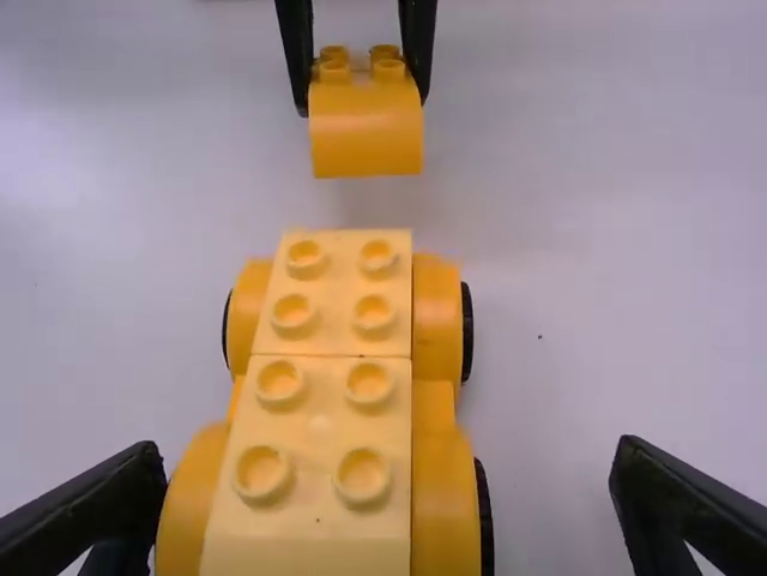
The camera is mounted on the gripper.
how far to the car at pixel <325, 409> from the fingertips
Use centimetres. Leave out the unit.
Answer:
2.2
